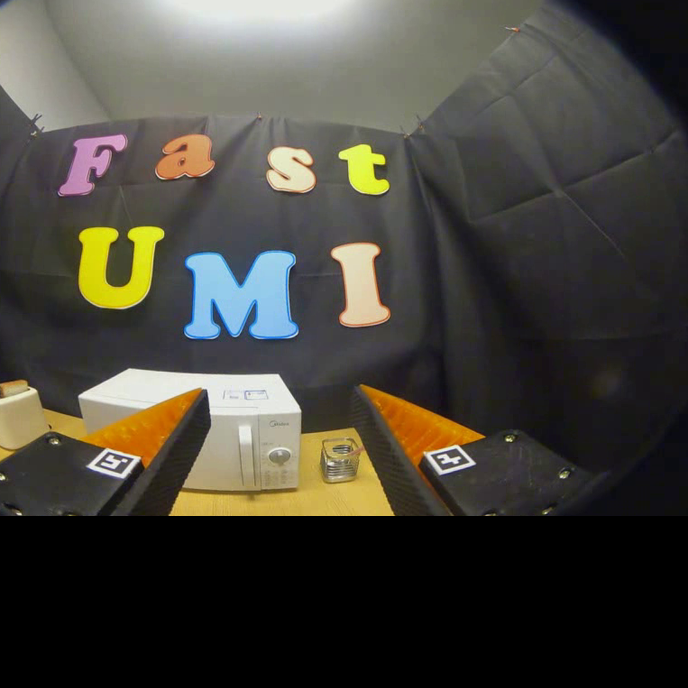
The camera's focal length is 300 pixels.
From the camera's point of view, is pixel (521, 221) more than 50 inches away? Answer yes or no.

no

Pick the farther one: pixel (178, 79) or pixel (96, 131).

pixel (178, 79)

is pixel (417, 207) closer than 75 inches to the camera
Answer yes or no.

yes

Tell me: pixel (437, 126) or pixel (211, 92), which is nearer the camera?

pixel (437, 126)

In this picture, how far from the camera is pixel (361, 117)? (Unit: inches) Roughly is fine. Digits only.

88

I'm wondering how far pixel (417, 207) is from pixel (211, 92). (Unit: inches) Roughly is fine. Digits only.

80

